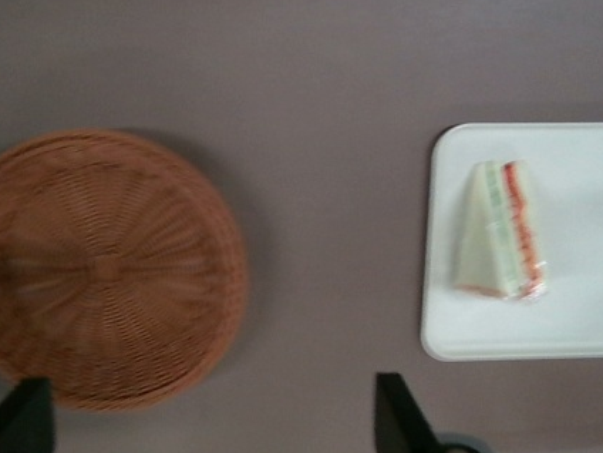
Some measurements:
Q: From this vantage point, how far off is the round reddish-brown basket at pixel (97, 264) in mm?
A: 576 mm
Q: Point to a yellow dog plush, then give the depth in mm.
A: I can't tell, because I don't see any yellow dog plush.
